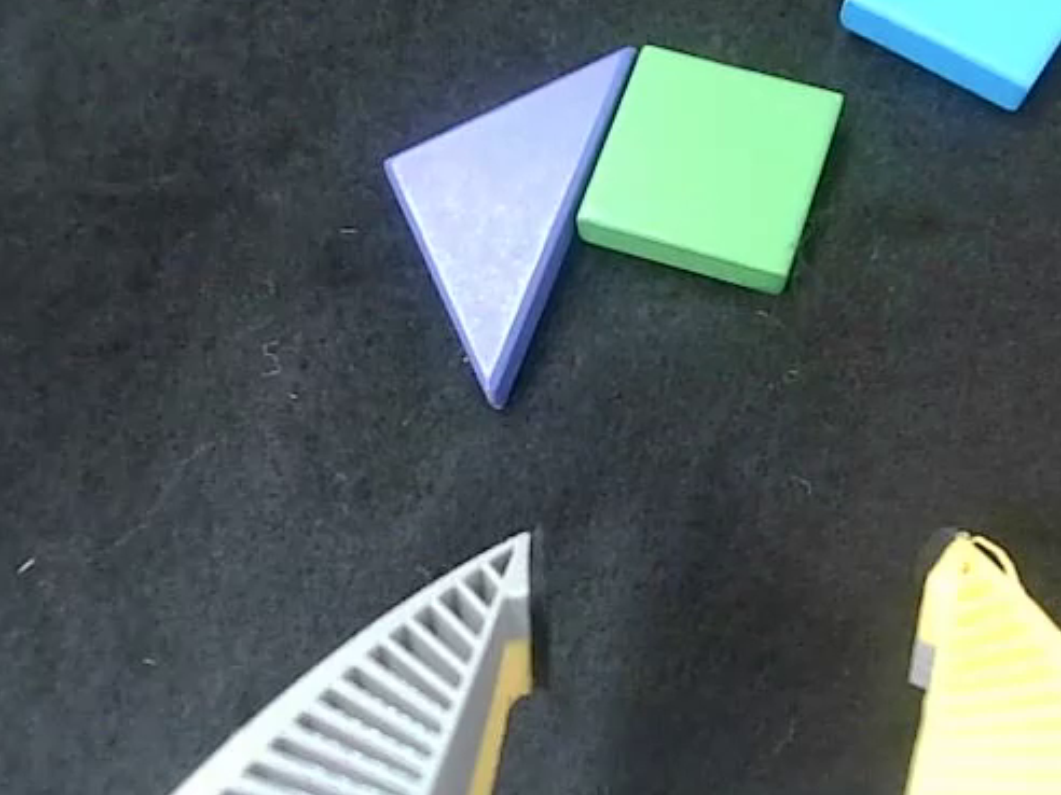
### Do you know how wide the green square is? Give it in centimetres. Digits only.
3.6

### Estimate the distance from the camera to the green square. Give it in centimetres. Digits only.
16.7

